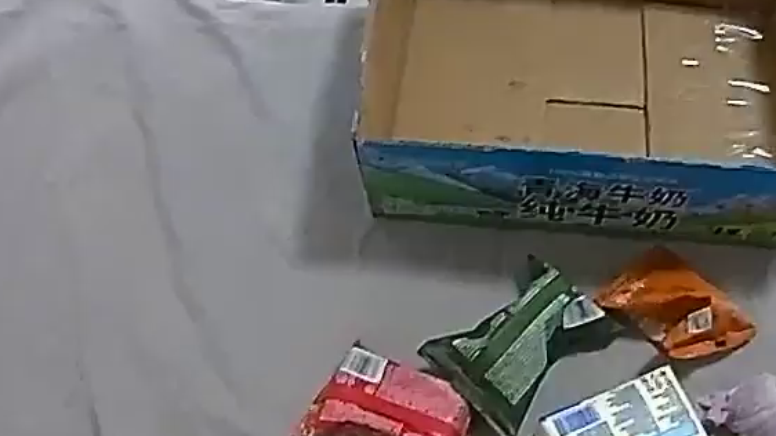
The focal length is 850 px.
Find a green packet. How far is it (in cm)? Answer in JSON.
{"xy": [517, 344], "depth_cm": 46.6}
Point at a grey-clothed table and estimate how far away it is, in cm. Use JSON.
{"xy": [26, 347], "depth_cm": 47.0}
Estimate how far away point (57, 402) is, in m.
0.455
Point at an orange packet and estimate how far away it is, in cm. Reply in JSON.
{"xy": [675, 302], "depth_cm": 48.1}
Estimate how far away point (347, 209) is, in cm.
51.7
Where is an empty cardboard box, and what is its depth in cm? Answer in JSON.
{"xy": [606, 57], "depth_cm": 55.7}
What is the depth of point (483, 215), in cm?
50.4
